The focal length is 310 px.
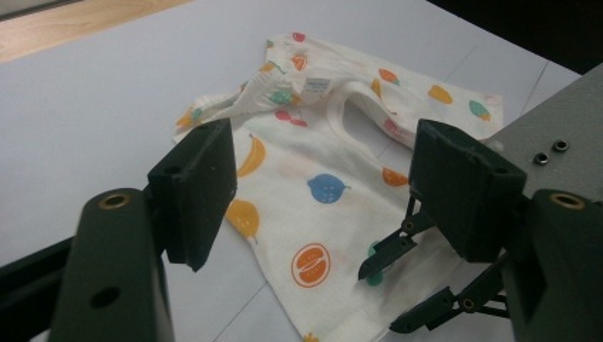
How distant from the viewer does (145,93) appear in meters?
0.278

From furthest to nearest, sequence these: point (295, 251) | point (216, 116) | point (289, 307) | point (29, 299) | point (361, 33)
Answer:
1. point (361, 33)
2. point (216, 116)
3. point (295, 251)
4. point (289, 307)
5. point (29, 299)

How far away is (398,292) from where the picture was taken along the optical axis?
0.211 m

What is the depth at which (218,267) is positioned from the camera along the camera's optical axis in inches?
7.86

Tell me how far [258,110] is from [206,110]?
0.046m

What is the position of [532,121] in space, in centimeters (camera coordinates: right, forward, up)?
(11.5, 15.2, 2.4)

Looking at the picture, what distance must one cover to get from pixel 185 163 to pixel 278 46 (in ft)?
1.005

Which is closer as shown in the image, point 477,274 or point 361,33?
point 477,274

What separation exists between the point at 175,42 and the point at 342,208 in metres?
0.250

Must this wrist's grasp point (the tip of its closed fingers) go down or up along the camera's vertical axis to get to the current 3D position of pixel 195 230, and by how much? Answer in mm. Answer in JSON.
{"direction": "down", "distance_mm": 21}

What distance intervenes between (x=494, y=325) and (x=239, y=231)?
0.612 ft

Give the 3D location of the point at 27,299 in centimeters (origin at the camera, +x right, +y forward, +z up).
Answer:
(-5.6, 6.3, -2.7)

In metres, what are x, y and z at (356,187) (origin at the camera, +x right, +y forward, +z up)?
(0.046, 0.258, -0.014)

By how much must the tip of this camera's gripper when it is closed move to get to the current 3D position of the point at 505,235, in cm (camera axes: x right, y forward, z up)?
(4.8, -2.8, -2.1)

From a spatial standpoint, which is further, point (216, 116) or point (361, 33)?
point (361, 33)

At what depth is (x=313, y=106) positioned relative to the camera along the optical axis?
306 millimetres

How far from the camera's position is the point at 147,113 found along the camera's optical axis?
10.39 inches

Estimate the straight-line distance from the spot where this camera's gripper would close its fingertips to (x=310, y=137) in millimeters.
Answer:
175

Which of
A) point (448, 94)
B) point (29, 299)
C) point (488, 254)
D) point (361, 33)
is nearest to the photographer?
point (29, 299)

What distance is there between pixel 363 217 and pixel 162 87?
0.704 feet

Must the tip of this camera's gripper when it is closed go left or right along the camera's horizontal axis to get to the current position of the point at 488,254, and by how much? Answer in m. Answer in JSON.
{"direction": "right", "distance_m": 0.047}

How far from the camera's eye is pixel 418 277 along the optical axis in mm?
220

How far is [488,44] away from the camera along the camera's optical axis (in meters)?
0.445

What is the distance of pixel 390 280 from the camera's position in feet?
0.706

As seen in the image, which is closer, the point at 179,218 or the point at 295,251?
the point at 179,218

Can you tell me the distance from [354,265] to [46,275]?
7.14 inches

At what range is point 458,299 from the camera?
172 mm
